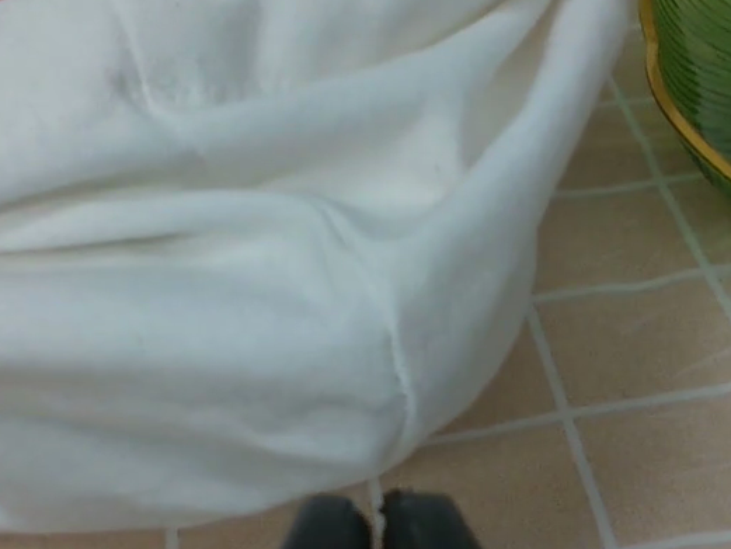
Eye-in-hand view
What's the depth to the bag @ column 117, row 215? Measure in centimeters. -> Approximately 20.1 cm
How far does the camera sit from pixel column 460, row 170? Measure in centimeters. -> Approximately 21.7 cm
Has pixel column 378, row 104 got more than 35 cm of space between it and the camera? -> No
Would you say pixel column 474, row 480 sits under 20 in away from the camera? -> Yes
